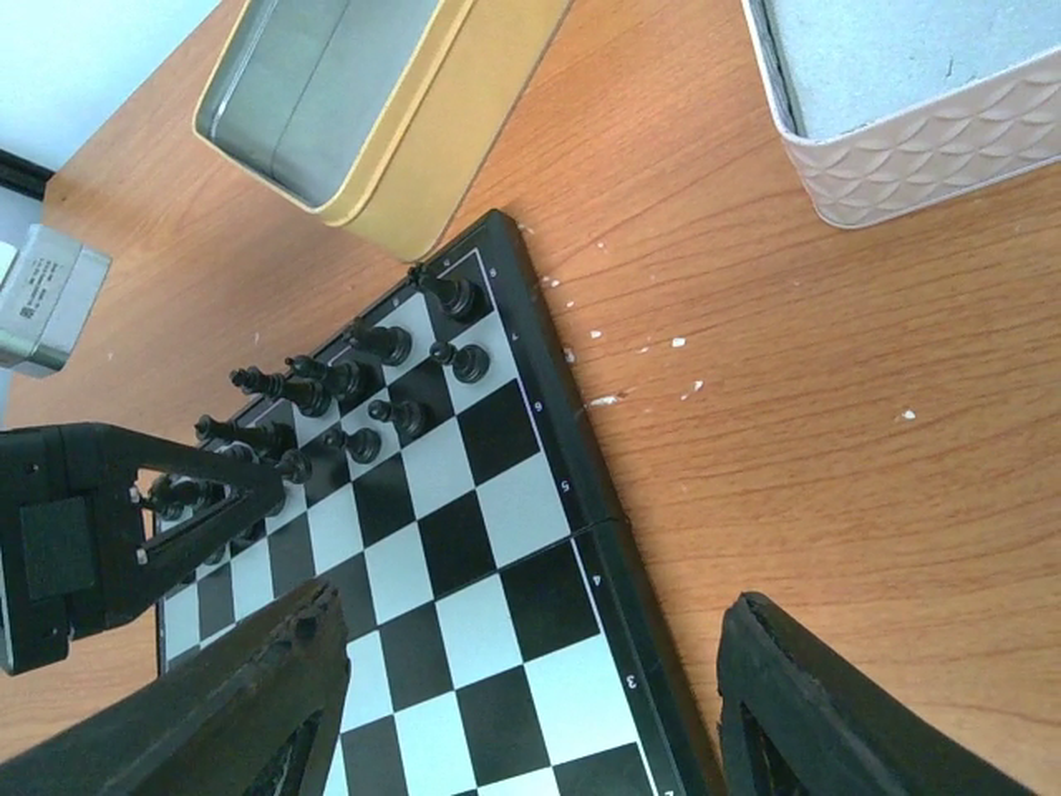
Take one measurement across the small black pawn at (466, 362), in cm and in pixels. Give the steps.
Physical size ≈ 2.1 cm
Opposite edges: (434, 361), (487, 364)
Size in pixels = √((487 - 434)² + (364 - 361)²) = 53 px
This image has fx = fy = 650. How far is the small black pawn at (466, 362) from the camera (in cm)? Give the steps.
Distance from the camera = focal length × physical size / size in pixels = 650 × 2.1 / 53 = 25.8 cm
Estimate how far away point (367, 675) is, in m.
0.25
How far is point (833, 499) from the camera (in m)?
0.19
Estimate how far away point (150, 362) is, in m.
0.47
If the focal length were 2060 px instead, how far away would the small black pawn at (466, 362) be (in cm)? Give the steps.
Distance from the camera = focal length × physical size / size in pixels = 2060 × 2.1 / 53 = 81.6 cm
